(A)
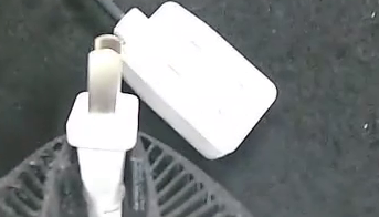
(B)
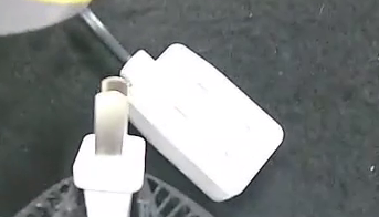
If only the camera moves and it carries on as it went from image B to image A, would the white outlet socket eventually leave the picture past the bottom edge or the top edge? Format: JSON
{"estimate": "the top edge"}
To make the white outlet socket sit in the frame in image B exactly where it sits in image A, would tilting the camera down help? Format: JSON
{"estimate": "yes"}
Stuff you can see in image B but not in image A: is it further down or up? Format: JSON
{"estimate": "up"}
